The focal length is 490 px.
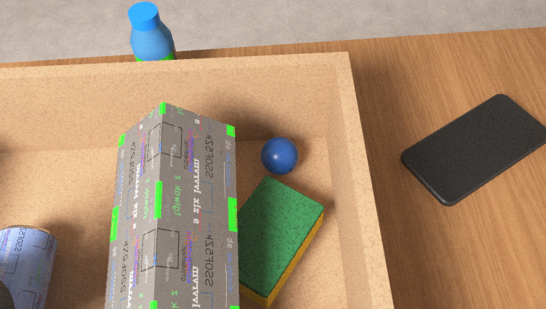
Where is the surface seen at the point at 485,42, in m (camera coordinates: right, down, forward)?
(0.271, -0.142, 0.623)

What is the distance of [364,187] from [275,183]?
0.118 m

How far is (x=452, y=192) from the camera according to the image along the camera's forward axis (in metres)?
0.496

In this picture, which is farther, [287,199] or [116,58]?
[116,58]

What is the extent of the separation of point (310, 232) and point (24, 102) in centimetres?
30.1

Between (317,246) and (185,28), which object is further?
(185,28)

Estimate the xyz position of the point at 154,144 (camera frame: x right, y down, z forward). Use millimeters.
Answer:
(-91, -8, 375)

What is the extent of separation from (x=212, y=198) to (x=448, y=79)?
355 millimetres

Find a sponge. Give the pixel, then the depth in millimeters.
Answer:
(273, 237), 439 millimeters

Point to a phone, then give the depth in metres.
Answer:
(474,149), 0.524 metres

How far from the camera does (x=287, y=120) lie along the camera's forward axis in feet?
1.688

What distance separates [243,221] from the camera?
1.472 ft

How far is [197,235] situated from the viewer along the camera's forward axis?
36.0cm

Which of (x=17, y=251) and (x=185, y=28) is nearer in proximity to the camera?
(x=17, y=251)

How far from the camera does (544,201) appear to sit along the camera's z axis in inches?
19.55

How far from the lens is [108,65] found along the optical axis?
1.478ft

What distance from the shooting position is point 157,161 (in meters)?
0.364

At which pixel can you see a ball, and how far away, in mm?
(279, 156), 487 mm

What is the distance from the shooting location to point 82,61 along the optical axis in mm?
620

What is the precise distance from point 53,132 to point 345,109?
30.9 centimetres
